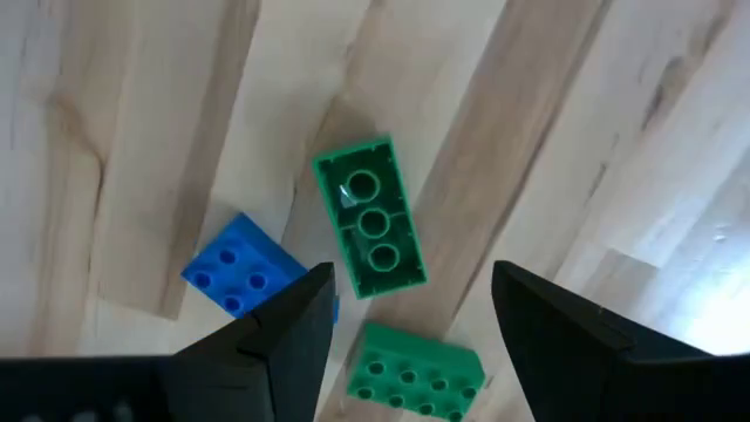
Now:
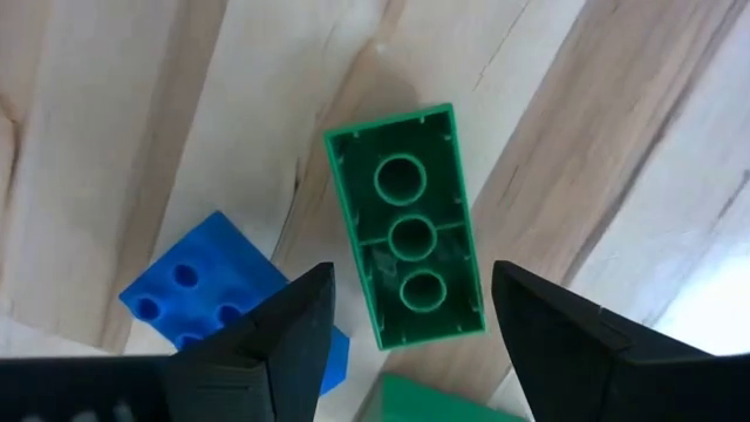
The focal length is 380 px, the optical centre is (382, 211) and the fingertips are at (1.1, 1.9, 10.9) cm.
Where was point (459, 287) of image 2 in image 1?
[407, 254]
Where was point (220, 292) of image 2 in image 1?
[250, 267]
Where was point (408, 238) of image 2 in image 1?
[371, 224]
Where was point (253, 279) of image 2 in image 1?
[270, 259]
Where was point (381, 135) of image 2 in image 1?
[348, 159]
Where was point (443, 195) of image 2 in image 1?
[391, 194]
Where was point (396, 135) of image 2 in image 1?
[357, 158]
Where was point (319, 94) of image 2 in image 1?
[307, 128]
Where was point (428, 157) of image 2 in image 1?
[379, 171]
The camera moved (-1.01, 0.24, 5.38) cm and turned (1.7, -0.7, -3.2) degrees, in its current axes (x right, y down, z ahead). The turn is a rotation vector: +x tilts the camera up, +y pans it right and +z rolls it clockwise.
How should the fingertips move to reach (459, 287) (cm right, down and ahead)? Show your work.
Match in image 1: (407, 254)
Lens distortion: small
Without the rotation = (407, 254) rotated by (-1.7, 0.7, 3.2) degrees = (409, 267)
Parallax in x = 409 - 459 = -50 px
Pixels from centre = 409 - 382 = 27 px
Depth = (focal length · move right - pixels from centre · move ahead) / parallax = (380 · (-1.01) - 27 · 5.38) / (-50) = (-383.8 - 145.26) / (-50) = -529.06 / (-50) = 10.6 cm
Right of the camera = (x - centre x) · depth / focal length = (459 - 382) · 10.6 / 380 = 2.1 cm
Down from the camera = (y - centre y) · depth / focal length = (287 - 211) · 10.6 / 380 = 2.1 cm
From the fingertips = (right, down, depth) - fingertips = (2.1, 2.1, 10.6) - (1.1, 1.9, 10.9) = (1.0, 0.2, -0.3) cm
Would the fingertips close on that exact spot? yes
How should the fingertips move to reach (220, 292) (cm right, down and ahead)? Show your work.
Match in image 1: (250, 267)
Lens distortion: small
Without the rotation = (250, 267) rotated by (-1.7, 0.7, 3.2) degrees = (251, 271)
Parallax in x = 251 - 220 = 31 px
Pixels from centre = 251 - 382 = -131 px
Depth = (focal length · move right - pixels from centre · move ahead) / parallax = (380 · (-1.01) - (-131) · 5.38) / 31 = (-383.8 - (-704.78)) / 31 = 320.98 / 31 = 10.4 cm
Right of the camera = (x - centre x) · depth / focal length = (220 - 382) · 10.4 / 380 = -4.4 cm
Down from the camera = (y - centre y) · depth / focal length = (292 - 211) · 10.4 / 380 = 2.2 cm
From the fingertips = (right, down, depth) - fingertips = (-4.4, 2.2, 10.4) - (1.1, 1.9, 10.9) = (-5.5, 0.3, -0.5) cm
Would the fingertips close on that exact spot? no
